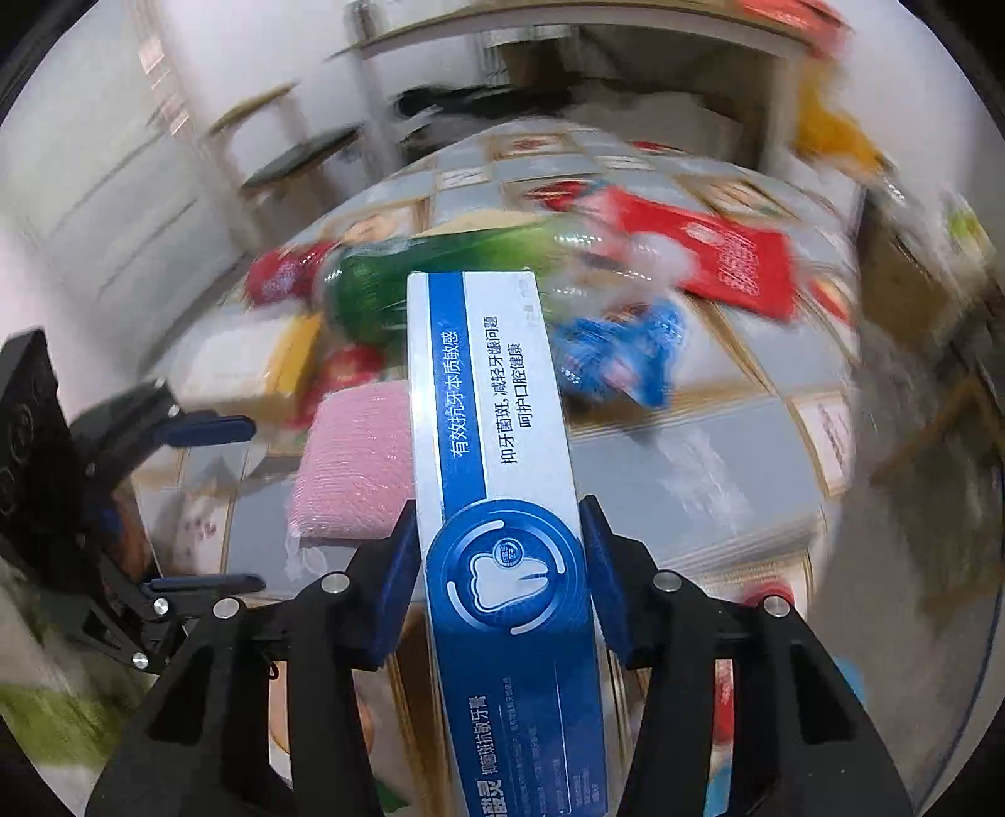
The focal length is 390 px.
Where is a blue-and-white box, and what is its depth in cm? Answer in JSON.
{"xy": [507, 597], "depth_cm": 9.6}
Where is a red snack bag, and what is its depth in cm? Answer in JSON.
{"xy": [284, 273], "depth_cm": 24.1}
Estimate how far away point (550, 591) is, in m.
0.098
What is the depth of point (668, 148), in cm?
44.2
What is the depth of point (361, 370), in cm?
25.0
